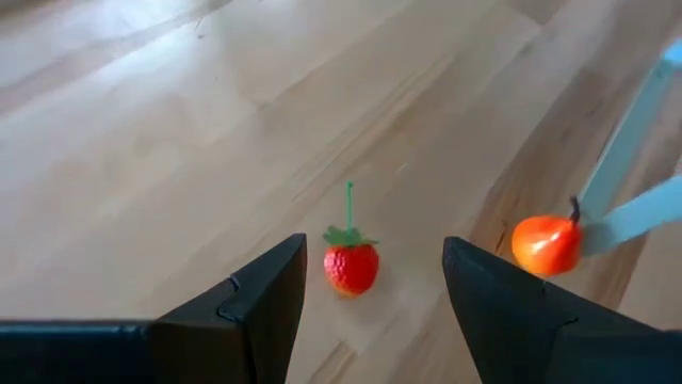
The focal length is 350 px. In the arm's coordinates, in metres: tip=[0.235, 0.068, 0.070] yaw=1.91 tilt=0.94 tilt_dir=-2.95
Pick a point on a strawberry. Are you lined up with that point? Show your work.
Strawberry: at (350, 265)
Where the gripper would land if it went straight down: (339, 308)
Gap right in the picture ≈ 0.002 m
Gap up in the picture ≈ 0.016 m
Picture right, in the arm's axes = (cos(yaw), sin(yaw)) = (cos(1.91), sin(1.91)) = (-0.333, 0.943)
Picture up, in the arm's axes = (-sin(yaw), cos(yaw)) = (-0.943, -0.333)
Move = gap right × picture right + gap up × picture up = 0.002 × (-0.333, 0.943) + 0.016 × (-0.943, -0.333) = (-0.016, -0.003) m
Goal = tip + move = (0.235, 0.068) + (-0.016, -0.003) = (0.219, 0.065) m
Length of the move = √((-0.016)² + (-0.003)²) = 0.016 m
Lined up (within 0.02 m)? 0.016 < 0.02, so yes
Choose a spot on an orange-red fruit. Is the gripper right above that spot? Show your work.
Orange-red fruit: at (546, 244)
Where the gripper would land if it went straight down: (339, 308)
Gap right in the picture ≈ 0.098 m
Gap up in the picture ≈ 0.027 m
Picture right, in the arm's axes = (cos(yaw), sin(yaw)) = (cos(1.91), sin(1.91)) = (-0.333, 0.943)
Picture up, in the arm's axes = (-sin(yaw), cos(yaw)) = (-0.943, -0.333)
Move = gap right × picture right + gap up × picture up = 0.098 × (-0.333, 0.943) + 0.027 × (-0.943, -0.333) = (-0.058, 0.083) m
Goal = tip + move = (0.235, 0.068) + (-0.058, 0.083) = (0.177, 0.151) m
Length of the move = √((-0.058)² + 0.083²) = 0.101 m
Lined up (within 0.02 m)? 0.101 ≥ 0.02, so no
